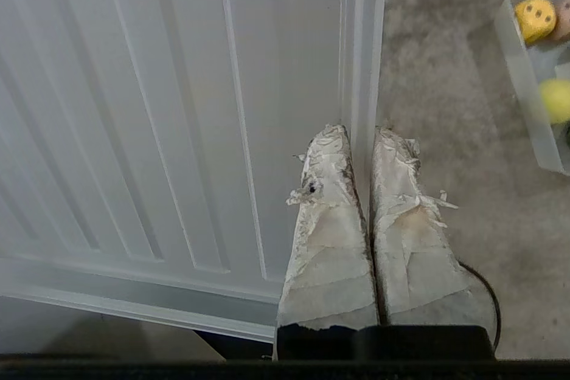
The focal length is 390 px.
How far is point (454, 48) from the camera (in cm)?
59.4
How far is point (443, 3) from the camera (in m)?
0.599
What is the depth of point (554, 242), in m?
0.571
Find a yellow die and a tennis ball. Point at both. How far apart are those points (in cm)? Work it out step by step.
Yellow die: at (535, 13), depth: about 53.7 cm
Tennis ball: at (559, 93), depth: about 52.3 cm
Difference in the image plane: about 11.6 cm
Depth difference = 53.7 - 52.3 = 1.4 cm
Distance = sqrt(difference in the image plane^2 + depth difference^2) = sqrt(11.6^2 + 1.4^2) = 11.7 cm
